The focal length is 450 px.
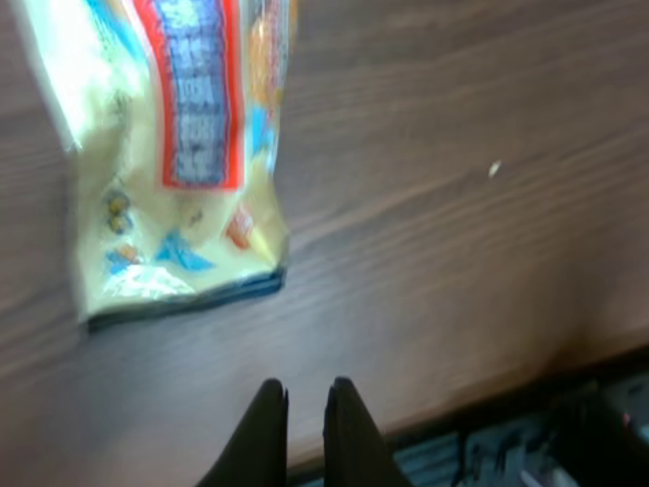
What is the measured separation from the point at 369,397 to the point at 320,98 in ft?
0.74

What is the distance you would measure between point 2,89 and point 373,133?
0.627 feet

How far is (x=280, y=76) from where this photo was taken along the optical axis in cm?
23.2

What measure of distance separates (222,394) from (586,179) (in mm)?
296

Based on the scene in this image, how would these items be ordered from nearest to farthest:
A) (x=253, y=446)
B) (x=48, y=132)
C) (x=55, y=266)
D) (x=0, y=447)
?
(x=253, y=446), (x=48, y=132), (x=55, y=266), (x=0, y=447)

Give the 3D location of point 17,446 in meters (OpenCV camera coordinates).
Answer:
(-0.199, 0.132, 0.275)

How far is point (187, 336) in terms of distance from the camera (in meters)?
0.28

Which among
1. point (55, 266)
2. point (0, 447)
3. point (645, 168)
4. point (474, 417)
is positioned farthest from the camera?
point (474, 417)

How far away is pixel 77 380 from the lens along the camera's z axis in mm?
269

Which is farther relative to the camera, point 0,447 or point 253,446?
point 0,447

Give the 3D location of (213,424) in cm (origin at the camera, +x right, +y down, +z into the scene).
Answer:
(-8.0, 13.0, 31.4)

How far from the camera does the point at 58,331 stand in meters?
0.25

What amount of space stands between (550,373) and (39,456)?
403mm

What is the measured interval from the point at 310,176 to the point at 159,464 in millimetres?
234

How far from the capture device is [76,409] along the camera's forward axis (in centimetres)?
27.7

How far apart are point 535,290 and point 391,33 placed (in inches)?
8.78

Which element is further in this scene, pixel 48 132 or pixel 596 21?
pixel 596 21

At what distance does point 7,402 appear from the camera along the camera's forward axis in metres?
0.26

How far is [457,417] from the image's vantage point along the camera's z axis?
378 millimetres

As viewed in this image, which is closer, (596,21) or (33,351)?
(33,351)

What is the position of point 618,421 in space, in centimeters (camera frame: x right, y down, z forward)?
(21.5, 13.1, 33.7)

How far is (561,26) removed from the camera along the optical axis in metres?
0.27

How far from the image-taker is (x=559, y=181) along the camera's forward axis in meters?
0.32
